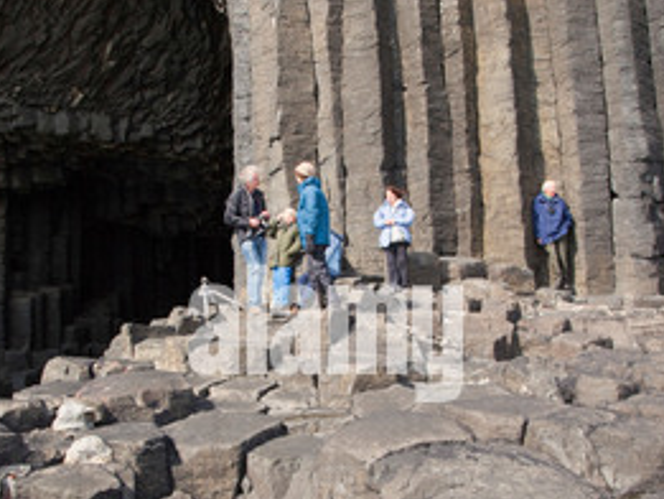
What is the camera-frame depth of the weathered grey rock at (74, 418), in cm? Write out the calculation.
Edge pixels: (54, 417), (96, 417)
Real size across the line of sight ~ 29.2 cm
Size in the image = 96 - 54 = 42 px
Focal length ~ 780 px
Depth = focal length * real size / size in the image = 780 * 29.2 / 42 = 542.3 cm
